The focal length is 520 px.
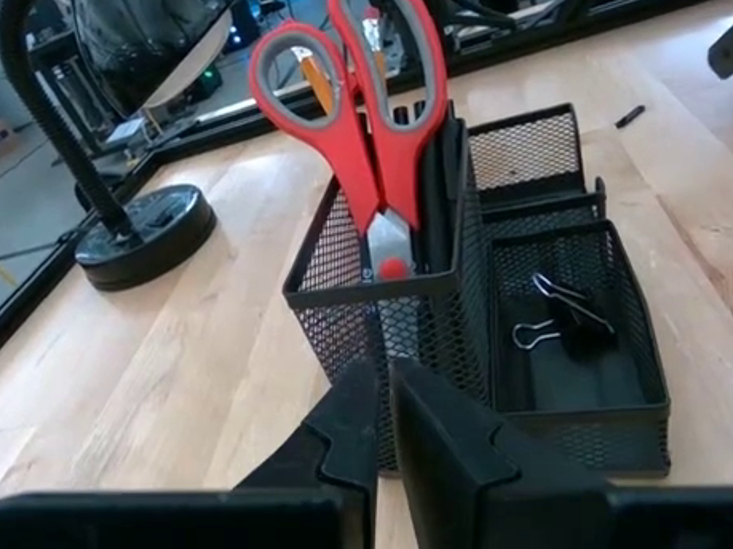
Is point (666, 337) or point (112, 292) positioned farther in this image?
point (112, 292)

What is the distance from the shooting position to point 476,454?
6.6 centimetres

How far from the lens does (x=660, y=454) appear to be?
17.3 cm

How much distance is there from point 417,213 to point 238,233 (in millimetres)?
261

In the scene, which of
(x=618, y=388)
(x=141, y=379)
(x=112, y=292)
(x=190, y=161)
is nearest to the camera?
(x=618, y=388)

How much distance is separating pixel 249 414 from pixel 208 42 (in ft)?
0.789

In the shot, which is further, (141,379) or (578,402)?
(141,379)

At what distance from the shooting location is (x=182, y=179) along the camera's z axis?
0.587 meters

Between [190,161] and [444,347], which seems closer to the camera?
[444,347]

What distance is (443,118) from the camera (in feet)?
0.676

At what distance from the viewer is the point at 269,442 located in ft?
0.793

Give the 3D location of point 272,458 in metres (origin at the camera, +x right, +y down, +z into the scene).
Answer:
(-0.012, 0.023, 0.065)

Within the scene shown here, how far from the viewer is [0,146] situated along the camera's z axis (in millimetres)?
5107

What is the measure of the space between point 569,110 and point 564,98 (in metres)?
0.144

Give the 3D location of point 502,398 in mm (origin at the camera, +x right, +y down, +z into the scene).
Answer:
(55, 51, 215)

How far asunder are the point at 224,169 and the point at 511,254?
0.394 meters

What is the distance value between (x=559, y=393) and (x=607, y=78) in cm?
32.5

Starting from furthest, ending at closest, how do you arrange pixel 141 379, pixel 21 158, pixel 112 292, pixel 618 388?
pixel 21 158 > pixel 112 292 > pixel 141 379 > pixel 618 388

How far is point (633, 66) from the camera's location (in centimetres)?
43.6

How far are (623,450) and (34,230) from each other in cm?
393.2

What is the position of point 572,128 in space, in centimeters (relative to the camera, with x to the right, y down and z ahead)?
(11.8, -8.4, 30.8)

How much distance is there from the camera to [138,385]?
0.309 meters

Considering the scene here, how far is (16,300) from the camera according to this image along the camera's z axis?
0.435m
